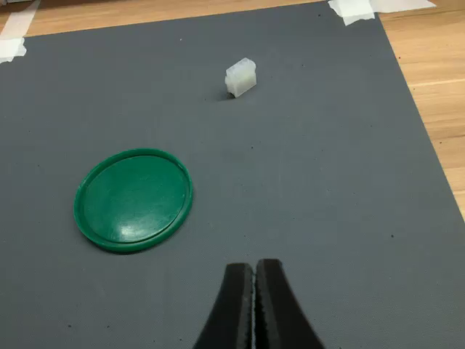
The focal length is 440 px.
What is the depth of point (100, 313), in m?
0.279
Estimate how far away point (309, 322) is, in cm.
26.1
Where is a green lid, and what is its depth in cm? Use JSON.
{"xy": [133, 200], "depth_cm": 32.6}
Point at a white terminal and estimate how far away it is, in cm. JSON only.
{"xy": [241, 76], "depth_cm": 37.4}
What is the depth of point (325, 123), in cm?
35.5
